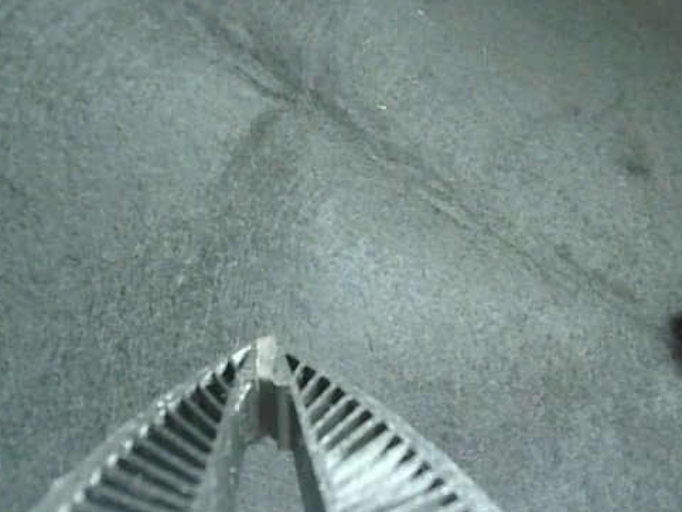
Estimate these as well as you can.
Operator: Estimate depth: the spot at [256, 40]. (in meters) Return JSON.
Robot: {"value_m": 0.198}
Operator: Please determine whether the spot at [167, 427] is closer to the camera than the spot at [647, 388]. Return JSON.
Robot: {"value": true}
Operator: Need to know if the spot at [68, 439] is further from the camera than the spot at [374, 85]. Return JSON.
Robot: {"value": false}
